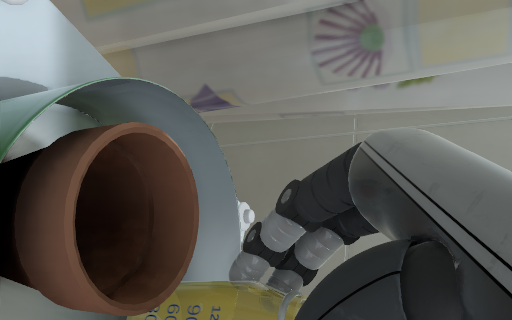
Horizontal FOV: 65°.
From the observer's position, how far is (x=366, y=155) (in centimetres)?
15.5

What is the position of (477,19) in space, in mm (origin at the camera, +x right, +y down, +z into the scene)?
(247, -157, 446)

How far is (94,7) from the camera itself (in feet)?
1.938

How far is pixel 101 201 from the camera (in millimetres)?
252

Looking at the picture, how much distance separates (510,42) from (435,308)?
47.6cm

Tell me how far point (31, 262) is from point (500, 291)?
166 millimetres

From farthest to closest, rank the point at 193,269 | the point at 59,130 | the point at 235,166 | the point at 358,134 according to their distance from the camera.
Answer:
the point at 235,166
the point at 358,134
the point at 193,269
the point at 59,130

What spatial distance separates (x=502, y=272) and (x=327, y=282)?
45 millimetres

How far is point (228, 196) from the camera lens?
30.4 centimetres

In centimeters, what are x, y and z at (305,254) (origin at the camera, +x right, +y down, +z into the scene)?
(3.0, 5.7, 24.0)

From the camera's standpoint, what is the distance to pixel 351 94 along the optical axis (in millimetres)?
671

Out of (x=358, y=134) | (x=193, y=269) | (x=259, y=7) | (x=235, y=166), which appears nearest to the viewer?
(x=193, y=269)

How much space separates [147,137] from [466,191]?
0.155 m

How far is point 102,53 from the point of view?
68.6 centimetres

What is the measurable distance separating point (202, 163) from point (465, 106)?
1.579 ft

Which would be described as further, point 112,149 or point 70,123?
point 70,123

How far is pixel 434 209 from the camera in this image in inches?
4.11

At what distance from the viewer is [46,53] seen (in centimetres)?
26.1

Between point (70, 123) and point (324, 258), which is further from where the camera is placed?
point (70, 123)

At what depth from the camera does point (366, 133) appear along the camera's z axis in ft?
2.464

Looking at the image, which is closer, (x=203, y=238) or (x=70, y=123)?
(x=70, y=123)

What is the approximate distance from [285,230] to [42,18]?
0.678 ft

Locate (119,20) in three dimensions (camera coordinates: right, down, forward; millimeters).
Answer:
(-200, -204, 585)
